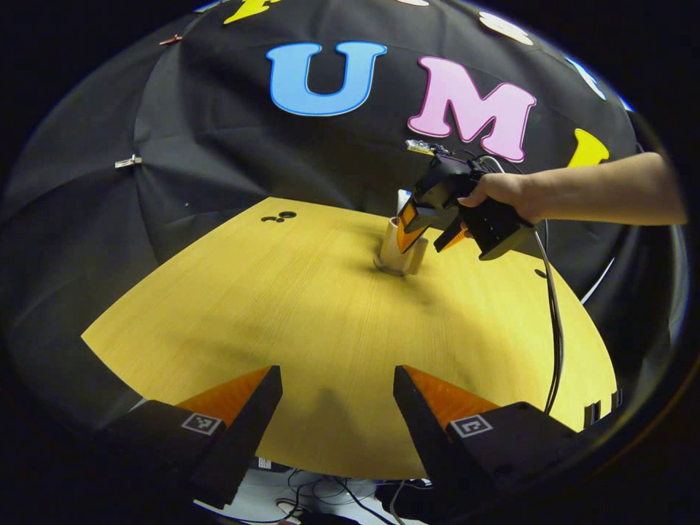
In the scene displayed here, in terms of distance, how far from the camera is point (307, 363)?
10.68 inches

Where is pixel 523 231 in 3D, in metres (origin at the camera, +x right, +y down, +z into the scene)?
(0.199, -0.041, 0.212)

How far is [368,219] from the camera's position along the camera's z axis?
73.8 cm

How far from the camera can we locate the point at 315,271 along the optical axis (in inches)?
17.86

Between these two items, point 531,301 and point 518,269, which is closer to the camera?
point 531,301

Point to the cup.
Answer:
(394,251)

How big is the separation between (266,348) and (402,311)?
23.2 centimetres

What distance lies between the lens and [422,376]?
0.131 meters

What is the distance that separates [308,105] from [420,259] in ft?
1.790

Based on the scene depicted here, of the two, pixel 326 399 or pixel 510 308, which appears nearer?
pixel 326 399

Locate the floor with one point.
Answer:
[313, 503]

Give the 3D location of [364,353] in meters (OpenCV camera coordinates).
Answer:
(0.022, 0.142, 0.300)

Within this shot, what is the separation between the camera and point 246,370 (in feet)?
0.797

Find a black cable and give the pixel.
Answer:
[554, 314]

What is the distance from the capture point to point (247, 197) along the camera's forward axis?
2.361 feet

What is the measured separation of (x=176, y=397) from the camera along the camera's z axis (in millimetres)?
175

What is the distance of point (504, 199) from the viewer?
0.718ft

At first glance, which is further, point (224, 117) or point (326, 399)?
point (224, 117)

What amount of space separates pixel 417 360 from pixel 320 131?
2.188 feet

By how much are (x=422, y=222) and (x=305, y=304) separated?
237 mm
